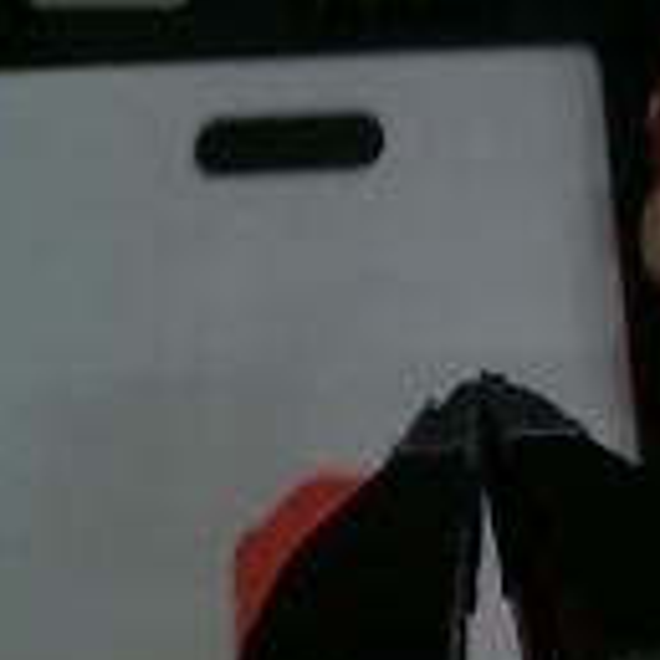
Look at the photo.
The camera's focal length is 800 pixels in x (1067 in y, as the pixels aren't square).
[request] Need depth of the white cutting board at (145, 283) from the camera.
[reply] 33.5 centimetres
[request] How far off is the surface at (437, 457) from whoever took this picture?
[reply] 10.9 centimetres
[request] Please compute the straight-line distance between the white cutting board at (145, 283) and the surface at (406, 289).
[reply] 10.5 centimetres
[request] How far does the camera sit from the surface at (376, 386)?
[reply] 31.4 centimetres
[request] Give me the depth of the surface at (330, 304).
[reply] 32.5 centimetres
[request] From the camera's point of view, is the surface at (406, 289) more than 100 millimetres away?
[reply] yes
